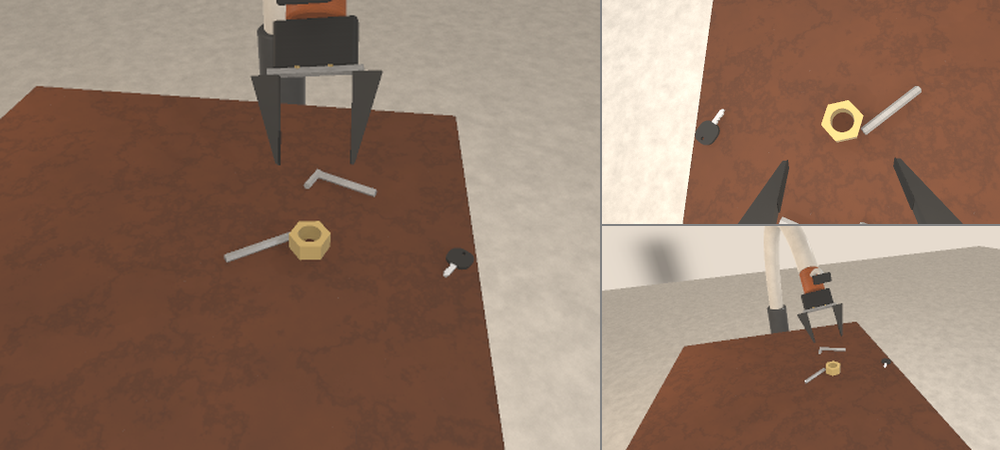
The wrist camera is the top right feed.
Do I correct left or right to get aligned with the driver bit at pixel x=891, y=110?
right

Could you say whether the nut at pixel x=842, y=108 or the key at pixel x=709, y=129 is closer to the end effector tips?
nut

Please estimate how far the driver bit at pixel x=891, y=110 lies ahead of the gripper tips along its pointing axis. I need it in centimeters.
8.4

